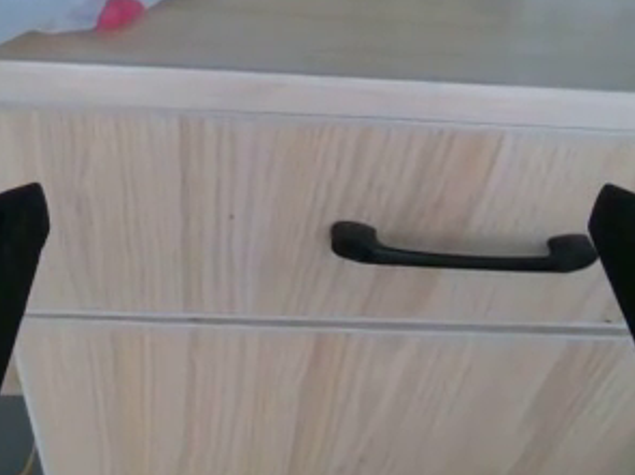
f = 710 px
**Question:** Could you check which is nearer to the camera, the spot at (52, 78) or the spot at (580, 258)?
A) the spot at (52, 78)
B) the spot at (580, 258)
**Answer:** A

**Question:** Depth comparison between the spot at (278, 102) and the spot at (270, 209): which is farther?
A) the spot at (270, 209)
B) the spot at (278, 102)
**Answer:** A

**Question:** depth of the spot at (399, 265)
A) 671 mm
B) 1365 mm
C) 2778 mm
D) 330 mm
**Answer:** D

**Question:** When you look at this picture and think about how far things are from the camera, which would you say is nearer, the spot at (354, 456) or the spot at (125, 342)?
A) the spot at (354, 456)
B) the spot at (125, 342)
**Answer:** B

